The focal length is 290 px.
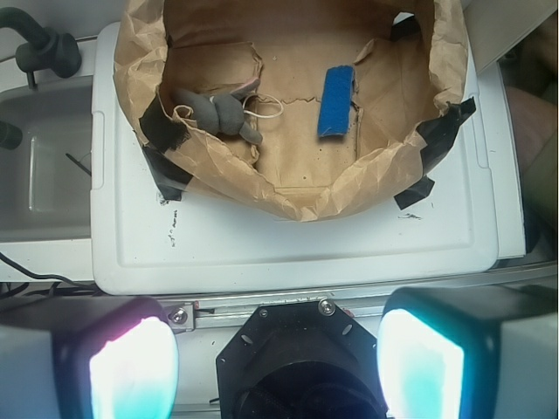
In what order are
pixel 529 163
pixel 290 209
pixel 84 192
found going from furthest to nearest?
pixel 529 163 → pixel 84 192 → pixel 290 209

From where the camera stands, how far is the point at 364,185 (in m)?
0.168

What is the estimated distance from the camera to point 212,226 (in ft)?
0.929

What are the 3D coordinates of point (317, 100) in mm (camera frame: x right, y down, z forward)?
(52, -114, 288)

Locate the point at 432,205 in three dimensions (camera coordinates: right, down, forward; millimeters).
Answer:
(165, -8, 279)

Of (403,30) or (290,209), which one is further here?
(403,30)

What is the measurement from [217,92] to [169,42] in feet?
0.242

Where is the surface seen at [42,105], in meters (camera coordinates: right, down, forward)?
(-0.261, -0.127, 0.315)

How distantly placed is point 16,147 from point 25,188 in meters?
0.054

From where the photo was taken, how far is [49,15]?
274 mm

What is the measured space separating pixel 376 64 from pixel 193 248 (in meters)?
0.260

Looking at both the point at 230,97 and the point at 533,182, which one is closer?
the point at 230,97

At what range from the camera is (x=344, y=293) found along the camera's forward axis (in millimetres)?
272

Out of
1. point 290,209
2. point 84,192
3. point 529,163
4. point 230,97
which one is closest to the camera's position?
point 290,209

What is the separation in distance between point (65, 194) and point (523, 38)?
1.554 ft

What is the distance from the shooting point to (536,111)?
38.5cm

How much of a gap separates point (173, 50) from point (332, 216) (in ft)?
0.827

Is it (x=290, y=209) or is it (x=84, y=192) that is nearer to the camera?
(x=290, y=209)

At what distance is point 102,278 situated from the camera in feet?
0.923

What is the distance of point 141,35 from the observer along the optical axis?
0.184m

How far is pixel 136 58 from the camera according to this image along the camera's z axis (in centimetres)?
18.6

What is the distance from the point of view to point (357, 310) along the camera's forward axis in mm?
271

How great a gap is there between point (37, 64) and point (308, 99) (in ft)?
0.972
